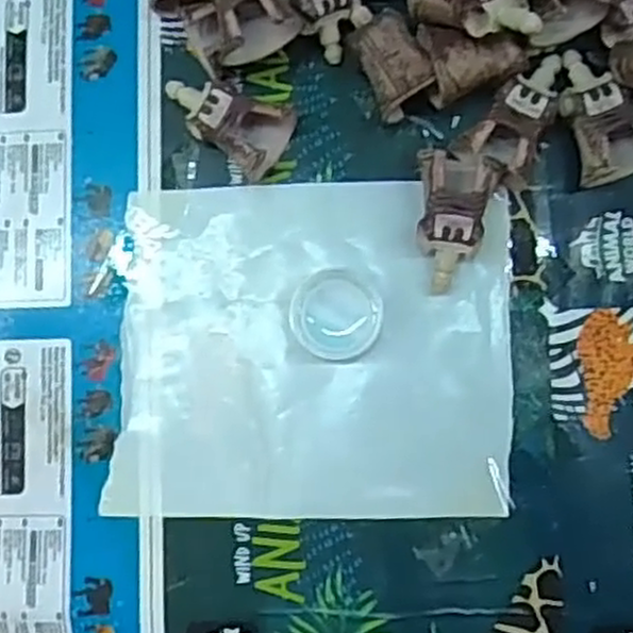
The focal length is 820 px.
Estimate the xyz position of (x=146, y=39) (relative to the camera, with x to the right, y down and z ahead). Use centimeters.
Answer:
(-6.6, -10.8, 31.4)

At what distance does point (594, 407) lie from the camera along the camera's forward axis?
0.970 feet

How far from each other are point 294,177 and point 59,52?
0.106 m

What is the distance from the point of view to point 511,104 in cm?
28.9

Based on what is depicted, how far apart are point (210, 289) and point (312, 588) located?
4.51 inches

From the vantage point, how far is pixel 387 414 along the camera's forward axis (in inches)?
11.66

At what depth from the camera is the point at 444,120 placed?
1.005ft

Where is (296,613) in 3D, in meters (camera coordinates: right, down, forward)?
(-0.007, 0.106, 0.296)

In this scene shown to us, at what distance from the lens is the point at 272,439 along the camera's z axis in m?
0.295

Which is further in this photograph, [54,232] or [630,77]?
[54,232]

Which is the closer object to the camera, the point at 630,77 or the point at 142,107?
the point at 630,77

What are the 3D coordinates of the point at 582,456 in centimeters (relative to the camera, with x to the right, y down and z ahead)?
(9.4, 5.0, 29.5)

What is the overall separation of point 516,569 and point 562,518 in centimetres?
2.4

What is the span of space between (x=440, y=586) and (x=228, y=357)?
0.111 metres

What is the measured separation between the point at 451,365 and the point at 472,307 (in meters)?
0.022

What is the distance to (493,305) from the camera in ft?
0.968

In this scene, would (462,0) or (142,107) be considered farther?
(142,107)

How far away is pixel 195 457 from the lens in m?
0.301

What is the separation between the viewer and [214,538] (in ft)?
0.988

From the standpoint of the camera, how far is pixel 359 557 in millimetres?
292

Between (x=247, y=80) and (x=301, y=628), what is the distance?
0.204 m
